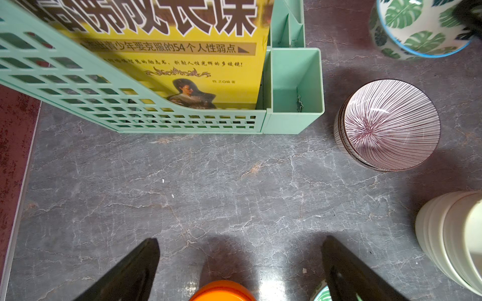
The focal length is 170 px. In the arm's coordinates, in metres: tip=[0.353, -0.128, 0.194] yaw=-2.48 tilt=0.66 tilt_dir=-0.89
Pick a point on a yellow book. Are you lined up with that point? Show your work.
Yellow book: at (182, 52)
Going straight down, the gripper lands at: (241, 205)
Error right in the picture ≈ -0.046 m
Error up in the picture ≈ 0.130 m
Picture right, in the arm's axes = (cos(yaw), sin(yaw)) = (cos(-2.48), sin(-2.48)) = (-0.789, -0.614)
Picture up, in the arm's axes = (-sin(yaw), cos(yaw)) = (0.614, -0.789)
Move = error right × picture right + error up × picture up = -0.046 × (-0.789, -0.614) + 0.130 × (0.614, -0.789) = (0.116, -0.074) m
New position = tip + move = (0.353, -0.128) + (0.116, -0.074) = (0.469, -0.202) m
Length of the move = √(0.116² + (-0.074)²) = 0.138 m
Lined up (within 0.02 m)? 0.138 ≥ 0.02, so no
